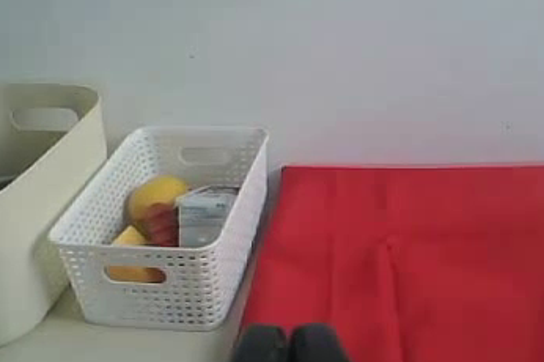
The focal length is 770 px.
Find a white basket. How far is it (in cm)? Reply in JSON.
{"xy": [194, 298], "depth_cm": 63.0}
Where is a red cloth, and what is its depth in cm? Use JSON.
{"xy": [480, 295], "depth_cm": 63.7}
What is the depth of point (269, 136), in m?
0.793
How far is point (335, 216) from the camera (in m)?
0.745
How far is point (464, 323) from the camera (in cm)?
60.9
